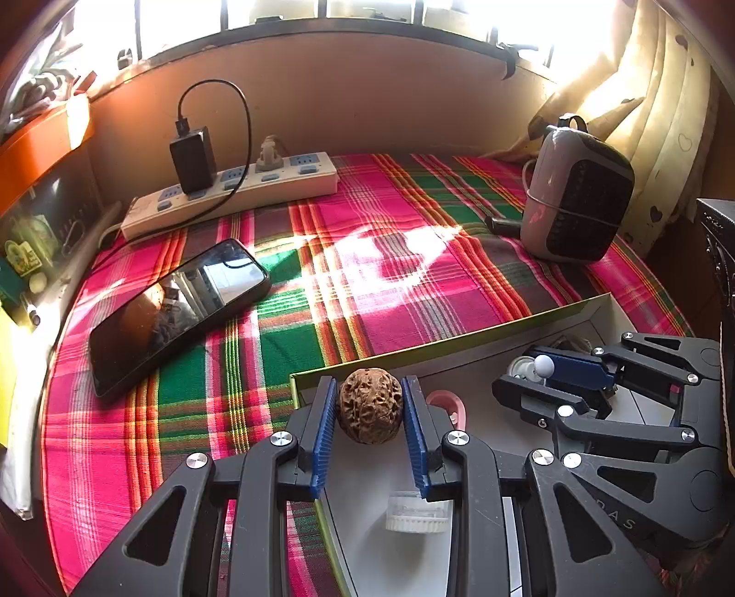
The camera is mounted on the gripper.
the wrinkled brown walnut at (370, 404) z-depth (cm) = 10.0
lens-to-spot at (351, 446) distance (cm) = 13.2
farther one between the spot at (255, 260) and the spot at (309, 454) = spot at (255, 260)
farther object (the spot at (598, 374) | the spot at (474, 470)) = spot at (598, 374)
